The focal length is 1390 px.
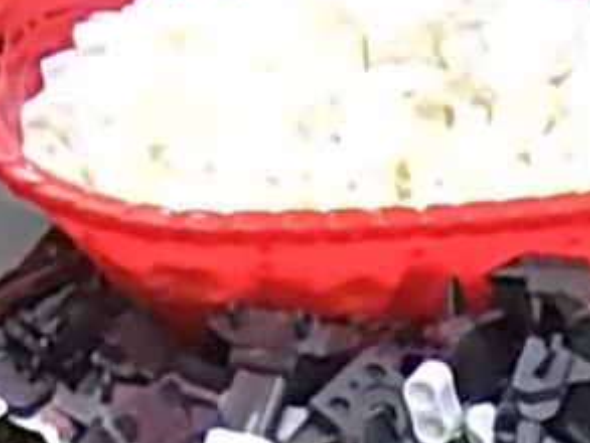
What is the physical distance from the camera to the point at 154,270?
0.492 meters

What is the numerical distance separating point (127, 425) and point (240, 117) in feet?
0.550

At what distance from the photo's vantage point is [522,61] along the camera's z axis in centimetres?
60.9

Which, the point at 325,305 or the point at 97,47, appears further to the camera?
the point at 97,47

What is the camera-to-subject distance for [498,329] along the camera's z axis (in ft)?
1.626

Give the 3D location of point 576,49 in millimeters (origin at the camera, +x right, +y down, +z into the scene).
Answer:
(126, -77, 625)

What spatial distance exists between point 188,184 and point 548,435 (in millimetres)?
188

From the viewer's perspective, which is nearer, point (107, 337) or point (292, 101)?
point (107, 337)

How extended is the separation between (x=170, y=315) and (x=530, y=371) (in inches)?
5.56

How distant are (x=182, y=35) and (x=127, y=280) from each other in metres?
0.128

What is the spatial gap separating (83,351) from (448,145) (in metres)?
0.181

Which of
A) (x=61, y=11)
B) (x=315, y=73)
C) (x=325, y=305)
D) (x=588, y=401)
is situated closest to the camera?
(x=588, y=401)

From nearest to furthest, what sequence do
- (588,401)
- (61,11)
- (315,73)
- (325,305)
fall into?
1. (588,401)
2. (325,305)
3. (315,73)
4. (61,11)

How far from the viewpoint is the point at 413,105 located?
60.2 cm

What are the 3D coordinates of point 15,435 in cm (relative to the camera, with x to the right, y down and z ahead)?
(-9.9, 7.6, 49.5)

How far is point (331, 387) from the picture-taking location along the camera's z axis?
0.465 m

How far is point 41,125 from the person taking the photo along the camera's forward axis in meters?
0.557

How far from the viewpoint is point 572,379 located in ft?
1.505

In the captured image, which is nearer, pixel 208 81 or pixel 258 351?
pixel 258 351

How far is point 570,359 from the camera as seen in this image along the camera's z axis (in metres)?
0.456

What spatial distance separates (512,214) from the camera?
1.571ft

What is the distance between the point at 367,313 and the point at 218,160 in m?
0.094

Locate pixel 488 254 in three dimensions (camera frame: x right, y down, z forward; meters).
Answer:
(0.069, 0.012, 0.496)
